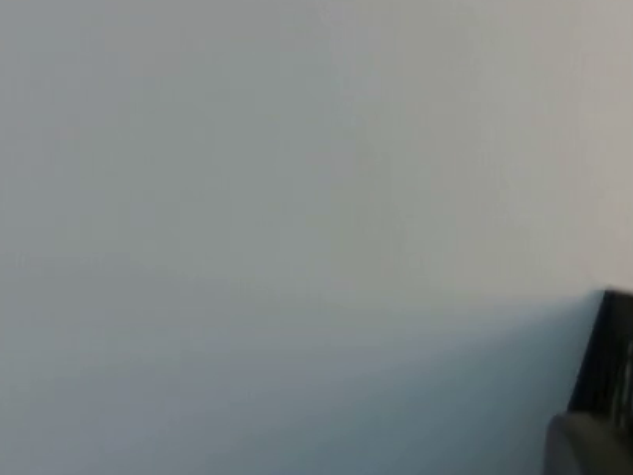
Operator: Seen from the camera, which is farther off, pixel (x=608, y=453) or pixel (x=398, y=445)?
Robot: Pixel (x=398, y=445)
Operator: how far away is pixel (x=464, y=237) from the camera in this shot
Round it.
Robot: 66 cm
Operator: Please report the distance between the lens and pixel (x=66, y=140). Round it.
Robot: 59 cm
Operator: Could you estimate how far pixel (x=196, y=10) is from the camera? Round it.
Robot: 59 cm
